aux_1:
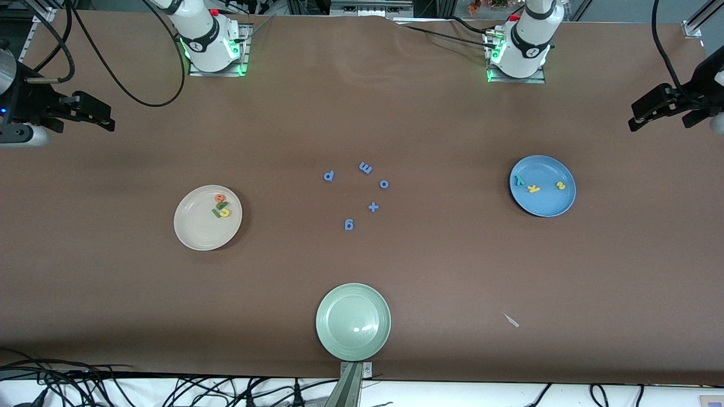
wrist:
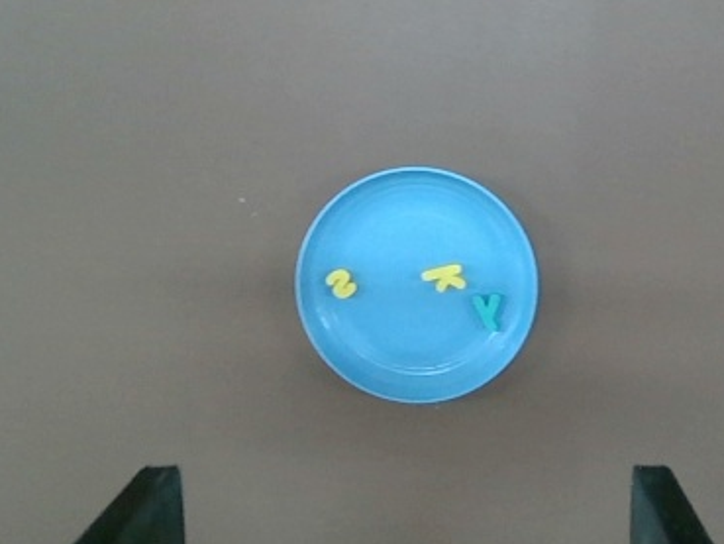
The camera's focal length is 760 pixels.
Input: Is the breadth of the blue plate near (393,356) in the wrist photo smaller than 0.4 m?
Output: Yes.
